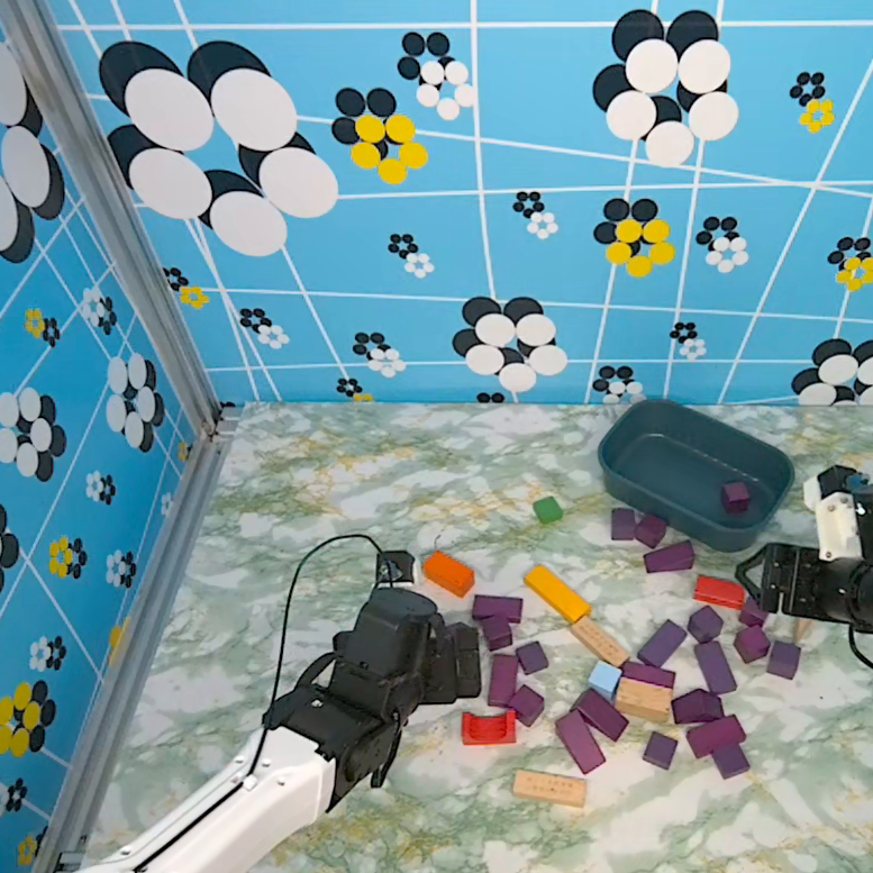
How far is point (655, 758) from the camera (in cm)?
89.4
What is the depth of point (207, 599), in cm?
103.7
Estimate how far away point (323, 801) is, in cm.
57.8
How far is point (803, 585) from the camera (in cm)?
76.4
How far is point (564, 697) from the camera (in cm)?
94.6
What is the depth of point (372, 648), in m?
0.651
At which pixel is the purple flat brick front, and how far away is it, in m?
(703, 737), 0.917 m
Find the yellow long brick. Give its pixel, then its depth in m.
(556, 593), 1.030 m
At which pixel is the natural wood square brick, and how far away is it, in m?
(635, 699), 0.918 m
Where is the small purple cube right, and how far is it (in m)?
(729, 760), 0.894 m
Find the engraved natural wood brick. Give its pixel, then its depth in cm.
(594, 639), 97.6 cm
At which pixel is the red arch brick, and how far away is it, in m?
(475, 730), 0.898 m
